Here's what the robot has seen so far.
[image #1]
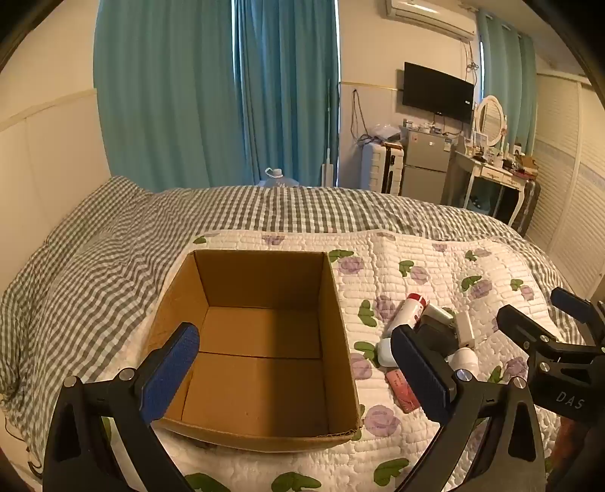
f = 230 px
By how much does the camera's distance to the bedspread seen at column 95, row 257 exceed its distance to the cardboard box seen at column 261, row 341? 2.3 inches
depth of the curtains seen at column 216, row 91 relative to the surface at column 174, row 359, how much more 49.1 inches
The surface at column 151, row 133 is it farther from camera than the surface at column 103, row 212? yes
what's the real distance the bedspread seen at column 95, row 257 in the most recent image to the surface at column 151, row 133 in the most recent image 35.1 inches
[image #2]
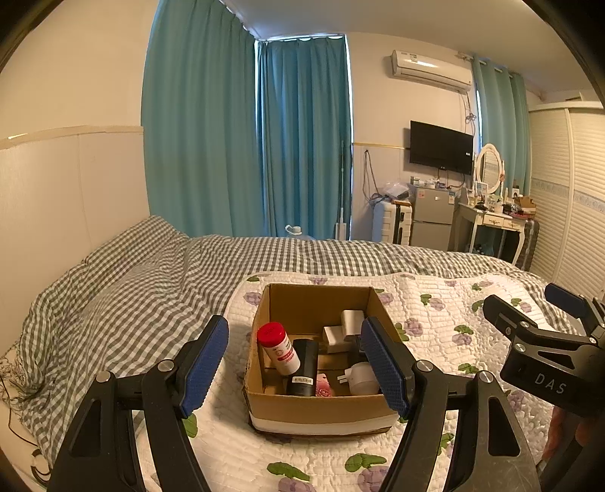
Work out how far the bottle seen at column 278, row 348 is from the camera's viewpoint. 10.7 inches
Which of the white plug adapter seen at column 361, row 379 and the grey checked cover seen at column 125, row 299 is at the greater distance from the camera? the grey checked cover
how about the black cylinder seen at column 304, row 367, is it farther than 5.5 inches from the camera yes
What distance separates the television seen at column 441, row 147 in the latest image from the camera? 67.3 inches
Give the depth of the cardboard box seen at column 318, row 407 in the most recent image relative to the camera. 7.4 inches
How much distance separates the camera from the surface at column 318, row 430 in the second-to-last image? 8.1 inches
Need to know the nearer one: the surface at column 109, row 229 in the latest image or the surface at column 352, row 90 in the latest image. the surface at column 109, row 229 in the latest image
